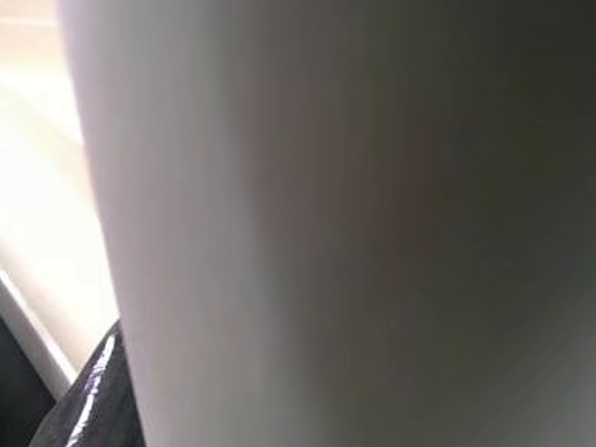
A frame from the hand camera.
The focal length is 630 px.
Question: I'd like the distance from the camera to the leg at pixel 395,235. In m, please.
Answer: 0.051

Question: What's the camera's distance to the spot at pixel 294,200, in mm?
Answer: 52

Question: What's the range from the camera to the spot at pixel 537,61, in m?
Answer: 0.045

